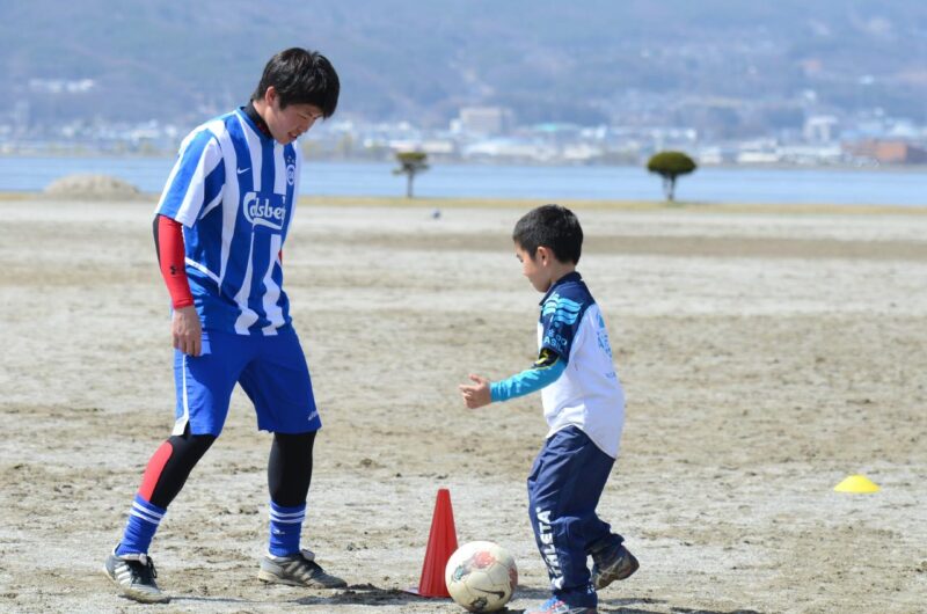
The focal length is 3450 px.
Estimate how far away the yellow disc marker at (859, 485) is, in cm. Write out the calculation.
Edge pixels: (833, 487), (879, 487)
Actual size across the view ~ 23.9 cm
Apparent size = 879 - 833 = 46 px
Depth = focal length * actual size / apparent size = 3450 * 23.9 / 46 = 1792.5 cm
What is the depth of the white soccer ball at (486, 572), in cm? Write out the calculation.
Edge pixels: (444, 577), (518, 577)
Actual size across the view ~ 26.2 cm
Apparent size = 518 - 444 = 74 px
Depth = focal length * actual size / apparent size = 3450 * 26.2 / 74 = 1221.5 cm
